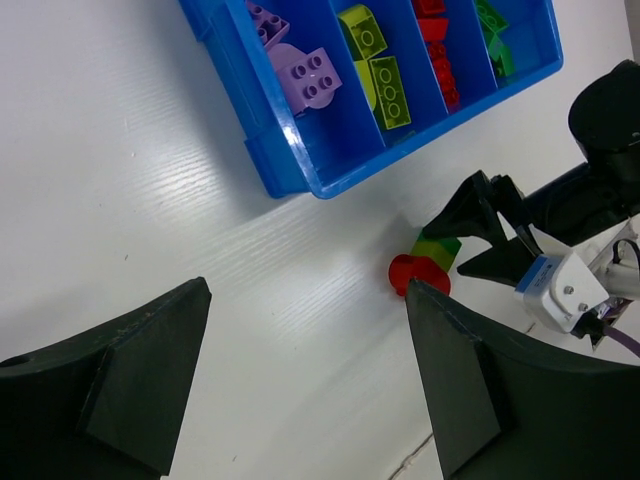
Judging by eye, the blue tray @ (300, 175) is 26.3 cm from the camera.
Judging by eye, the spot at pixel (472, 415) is 8.7 cm from the camera.
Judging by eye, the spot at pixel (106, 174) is 27.0 cm from the camera.
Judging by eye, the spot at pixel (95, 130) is 26.6 cm from the camera.
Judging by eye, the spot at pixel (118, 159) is 27.4 cm from the camera.
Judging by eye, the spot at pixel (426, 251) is 39.9 cm from the camera.
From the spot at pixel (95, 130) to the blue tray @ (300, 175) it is 14.4 cm.
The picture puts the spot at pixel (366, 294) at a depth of 39.0 cm.
